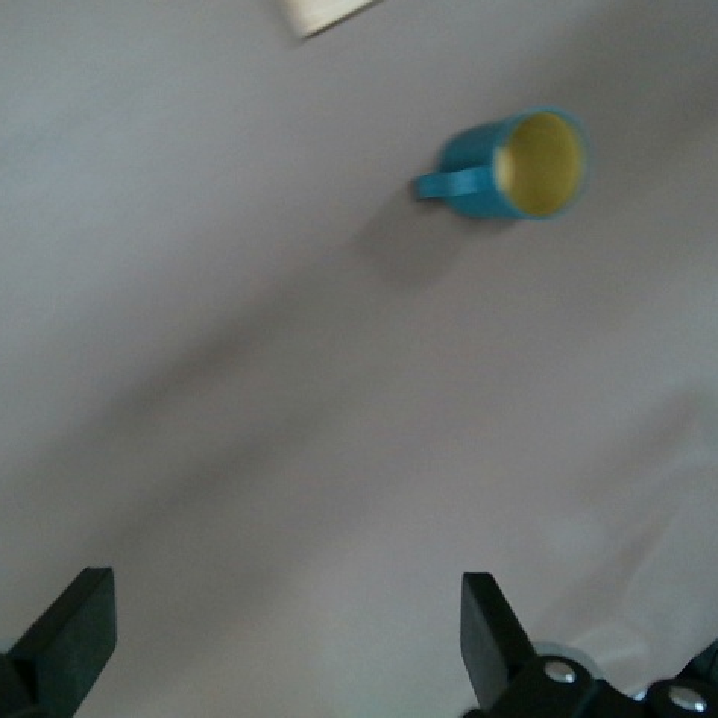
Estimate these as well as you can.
what correction lines the end effector up with the cup at 516,164? horizontal and vertical
In cm, please. Roughly is fine. Answer: 17 right; 20 up
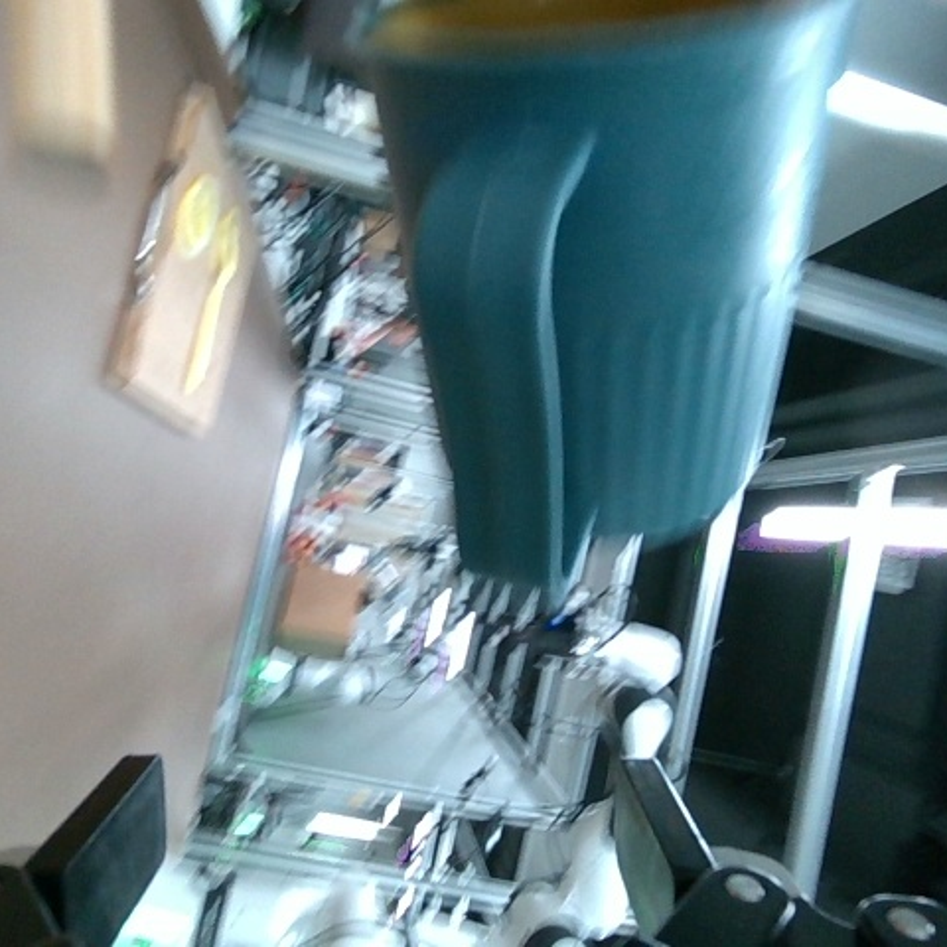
what correction lines the end effector up with the cup at 602,162? horizontal and vertical
In cm, please. Roughly is fine. Answer: 4 right; 13 up
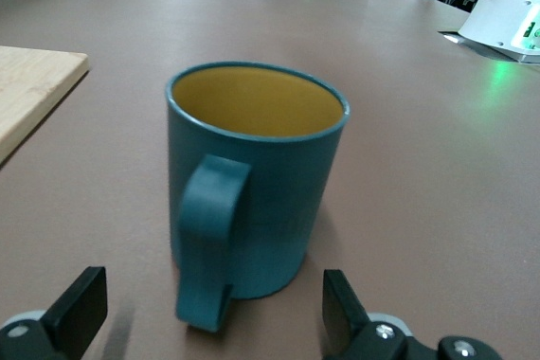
what correction lines the end effector up with the cup at 225,198? horizontal and vertical
In cm, please. Roughly is fine. Answer: 1 right; 5 up
